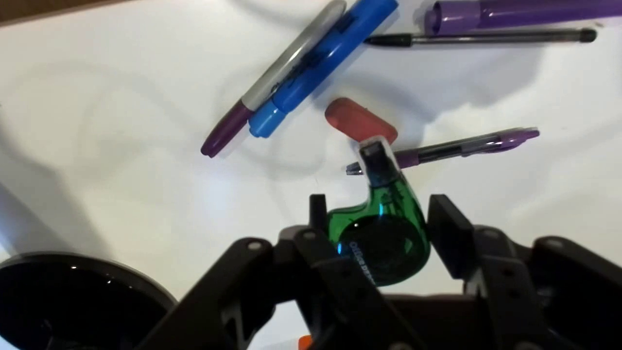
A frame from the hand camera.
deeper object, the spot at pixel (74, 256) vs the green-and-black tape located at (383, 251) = the spot at pixel (74, 256)
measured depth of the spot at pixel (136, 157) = 26.1cm
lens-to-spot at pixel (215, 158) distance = 26.5cm
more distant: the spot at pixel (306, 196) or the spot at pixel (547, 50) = the spot at pixel (306, 196)
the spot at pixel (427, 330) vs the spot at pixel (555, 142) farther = the spot at pixel (555, 142)
